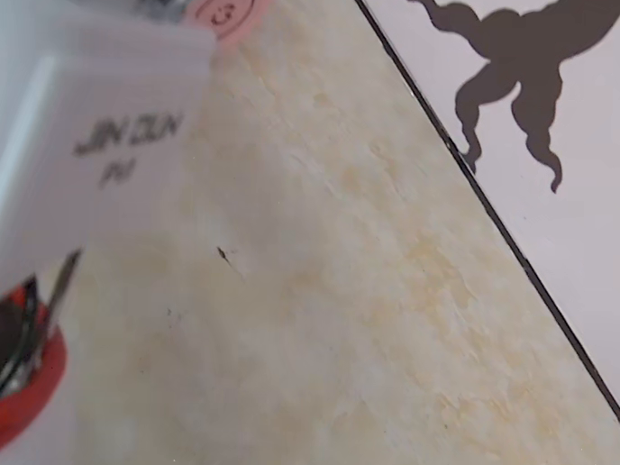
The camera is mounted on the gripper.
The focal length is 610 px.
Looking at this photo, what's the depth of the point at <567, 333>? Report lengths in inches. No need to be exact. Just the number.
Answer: 25
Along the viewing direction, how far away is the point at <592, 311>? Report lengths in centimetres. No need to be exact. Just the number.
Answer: 64
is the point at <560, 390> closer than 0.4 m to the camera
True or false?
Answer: False
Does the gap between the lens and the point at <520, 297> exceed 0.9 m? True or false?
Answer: False
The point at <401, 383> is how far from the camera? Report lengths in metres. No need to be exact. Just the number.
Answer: 0.47
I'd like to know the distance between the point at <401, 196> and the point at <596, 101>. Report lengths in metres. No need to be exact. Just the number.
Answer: 0.20
